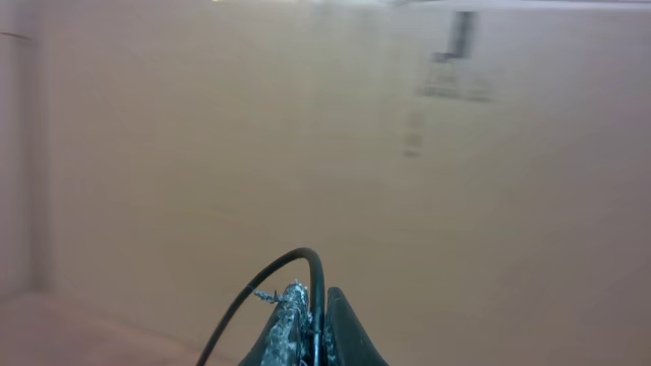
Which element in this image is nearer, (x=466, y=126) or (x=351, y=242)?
(x=466, y=126)

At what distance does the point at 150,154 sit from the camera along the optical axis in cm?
71.8

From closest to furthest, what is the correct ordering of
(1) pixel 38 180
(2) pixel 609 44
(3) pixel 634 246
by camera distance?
(2) pixel 609 44
(3) pixel 634 246
(1) pixel 38 180

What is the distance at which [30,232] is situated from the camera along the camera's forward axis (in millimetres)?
849

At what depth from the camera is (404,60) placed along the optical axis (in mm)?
517

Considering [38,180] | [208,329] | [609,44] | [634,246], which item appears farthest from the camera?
[38,180]

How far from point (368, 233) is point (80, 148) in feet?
2.338

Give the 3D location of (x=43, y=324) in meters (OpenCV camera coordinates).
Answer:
(-0.677, 0.348, 0.793)

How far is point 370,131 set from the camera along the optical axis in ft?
1.821

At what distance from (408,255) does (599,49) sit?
401 millimetres

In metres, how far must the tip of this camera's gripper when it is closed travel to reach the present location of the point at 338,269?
0.548

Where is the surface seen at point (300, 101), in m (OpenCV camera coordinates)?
(-0.039, -0.142, 0.584)

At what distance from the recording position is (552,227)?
493mm

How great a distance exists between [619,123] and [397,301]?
0.428 meters

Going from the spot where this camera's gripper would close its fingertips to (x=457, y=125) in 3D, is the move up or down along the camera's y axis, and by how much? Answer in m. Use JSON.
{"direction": "up", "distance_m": 0.121}

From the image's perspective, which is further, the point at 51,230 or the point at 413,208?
the point at 51,230

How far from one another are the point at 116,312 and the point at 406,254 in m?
0.763

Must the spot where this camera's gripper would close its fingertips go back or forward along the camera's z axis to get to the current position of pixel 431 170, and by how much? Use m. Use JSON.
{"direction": "forward", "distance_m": 0.440}

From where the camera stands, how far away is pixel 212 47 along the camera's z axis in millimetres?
621

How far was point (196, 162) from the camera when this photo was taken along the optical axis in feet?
2.235

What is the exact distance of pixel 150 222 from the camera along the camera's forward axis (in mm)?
757

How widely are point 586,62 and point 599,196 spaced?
0.617ft

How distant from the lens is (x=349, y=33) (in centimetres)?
53.7

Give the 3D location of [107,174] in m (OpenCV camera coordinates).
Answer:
(-0.509, -0.017, 0.773)

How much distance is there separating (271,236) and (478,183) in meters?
0.390

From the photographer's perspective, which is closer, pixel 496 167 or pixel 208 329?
pixel 496 167

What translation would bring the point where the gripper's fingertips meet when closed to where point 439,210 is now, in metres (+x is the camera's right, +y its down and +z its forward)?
(0.193, 0.014, 0.448)
